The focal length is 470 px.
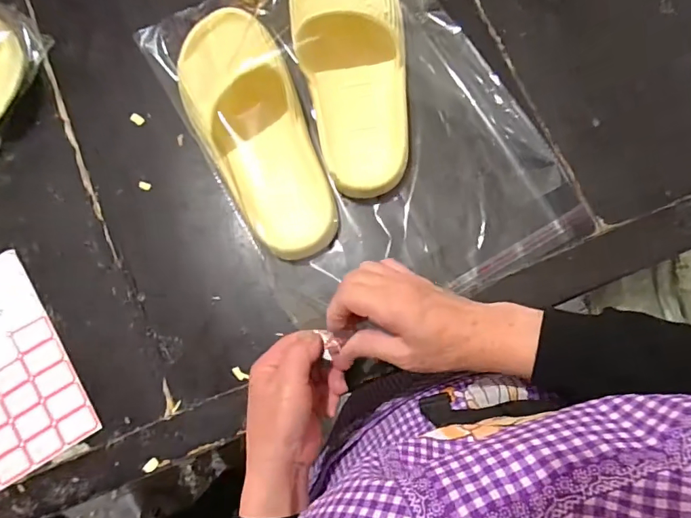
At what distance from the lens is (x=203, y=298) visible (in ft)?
1.476

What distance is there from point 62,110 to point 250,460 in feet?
1.388

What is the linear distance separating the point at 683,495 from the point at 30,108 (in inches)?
24.60

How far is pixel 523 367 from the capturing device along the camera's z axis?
31.4 centimetres

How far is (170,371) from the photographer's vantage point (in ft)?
1.458

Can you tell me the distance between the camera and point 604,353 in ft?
1.048

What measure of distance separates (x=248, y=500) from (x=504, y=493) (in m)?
0.210

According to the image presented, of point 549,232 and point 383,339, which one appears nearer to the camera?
point 383,339

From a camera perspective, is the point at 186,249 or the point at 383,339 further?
the point at 186,249

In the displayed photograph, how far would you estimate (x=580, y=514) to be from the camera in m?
0.164

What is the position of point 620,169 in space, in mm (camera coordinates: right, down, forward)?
(253, -82, 432)

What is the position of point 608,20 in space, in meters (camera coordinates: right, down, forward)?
(0.248, -0.224, 0.452)

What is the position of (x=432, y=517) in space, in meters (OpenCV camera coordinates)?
(0.035, 0.103, 0.179)

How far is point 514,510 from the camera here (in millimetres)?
175

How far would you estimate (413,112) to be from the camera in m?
0.455

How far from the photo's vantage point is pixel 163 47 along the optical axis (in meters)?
0.489

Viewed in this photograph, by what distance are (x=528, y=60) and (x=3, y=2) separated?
567 millimetres

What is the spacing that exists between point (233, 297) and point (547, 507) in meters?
0.336

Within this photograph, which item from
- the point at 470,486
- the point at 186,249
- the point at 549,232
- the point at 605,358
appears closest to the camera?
the point at 470,486

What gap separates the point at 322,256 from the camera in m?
0.447

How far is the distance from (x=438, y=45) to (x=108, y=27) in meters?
0.344

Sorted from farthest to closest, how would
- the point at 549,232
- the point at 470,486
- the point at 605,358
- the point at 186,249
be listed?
the point at 186,249, the point at 549,232, the point at 605,358, the point at 470,486
